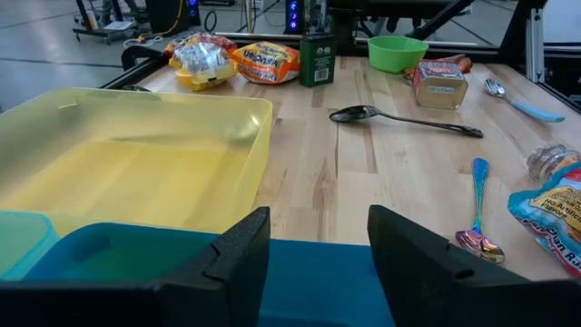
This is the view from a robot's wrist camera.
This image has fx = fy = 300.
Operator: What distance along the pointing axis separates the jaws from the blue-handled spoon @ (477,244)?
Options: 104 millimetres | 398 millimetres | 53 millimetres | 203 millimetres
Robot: 104 millimetres
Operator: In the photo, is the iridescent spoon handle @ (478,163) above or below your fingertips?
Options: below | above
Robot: above
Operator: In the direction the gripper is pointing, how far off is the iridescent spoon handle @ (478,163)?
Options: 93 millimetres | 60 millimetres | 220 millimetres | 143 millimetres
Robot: 220 millimetres
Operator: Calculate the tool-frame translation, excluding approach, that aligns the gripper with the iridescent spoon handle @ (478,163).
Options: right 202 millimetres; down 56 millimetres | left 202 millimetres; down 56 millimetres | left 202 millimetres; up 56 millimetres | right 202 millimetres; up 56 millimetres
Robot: right 202 millimetres; down 56 millimetres
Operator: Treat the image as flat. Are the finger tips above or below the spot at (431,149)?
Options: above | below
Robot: below
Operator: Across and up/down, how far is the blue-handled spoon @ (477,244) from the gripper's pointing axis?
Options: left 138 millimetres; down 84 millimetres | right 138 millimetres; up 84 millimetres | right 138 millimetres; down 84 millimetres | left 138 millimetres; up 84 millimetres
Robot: right 138 millimetres; down 84 millimetres
